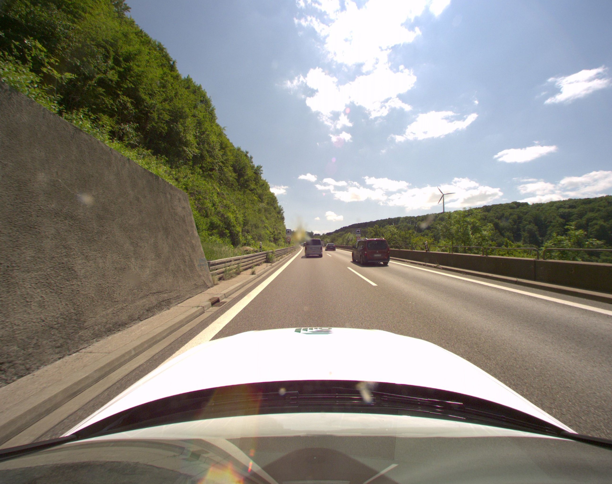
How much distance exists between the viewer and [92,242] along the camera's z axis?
3723mm

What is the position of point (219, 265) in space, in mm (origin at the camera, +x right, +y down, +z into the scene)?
(-3306, 901, 8355)

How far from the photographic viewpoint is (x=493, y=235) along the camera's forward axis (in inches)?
734

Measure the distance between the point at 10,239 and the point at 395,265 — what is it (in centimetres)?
1501

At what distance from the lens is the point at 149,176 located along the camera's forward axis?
5617 millimetres

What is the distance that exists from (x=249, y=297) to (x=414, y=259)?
14.4 metres

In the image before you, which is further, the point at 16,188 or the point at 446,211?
the point at 446,211

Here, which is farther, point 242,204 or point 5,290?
point 242,204

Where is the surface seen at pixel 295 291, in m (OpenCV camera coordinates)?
(-0.44, 1.55, 7.12)

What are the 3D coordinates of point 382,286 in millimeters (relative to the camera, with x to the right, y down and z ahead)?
(2465, 1539, 7796)

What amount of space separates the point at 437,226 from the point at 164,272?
26.9 metres

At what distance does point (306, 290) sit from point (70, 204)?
5532 millimetres

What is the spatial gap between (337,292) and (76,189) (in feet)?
19.9

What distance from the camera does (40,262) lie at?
2.91 meters

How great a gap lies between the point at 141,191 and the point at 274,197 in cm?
6197

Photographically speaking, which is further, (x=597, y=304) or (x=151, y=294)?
(x=597, y=304)

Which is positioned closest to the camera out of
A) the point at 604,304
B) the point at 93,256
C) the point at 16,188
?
the point at 16,188

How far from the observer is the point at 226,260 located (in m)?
8.93

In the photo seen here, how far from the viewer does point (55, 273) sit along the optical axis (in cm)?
307

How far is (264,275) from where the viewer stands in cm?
1062

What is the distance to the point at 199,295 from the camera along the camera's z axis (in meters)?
6.16

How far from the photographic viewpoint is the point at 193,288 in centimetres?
619

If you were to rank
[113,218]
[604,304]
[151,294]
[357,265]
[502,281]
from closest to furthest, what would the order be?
[113,218] < [151,294] < [604,304] < [502,281] < [357,265]
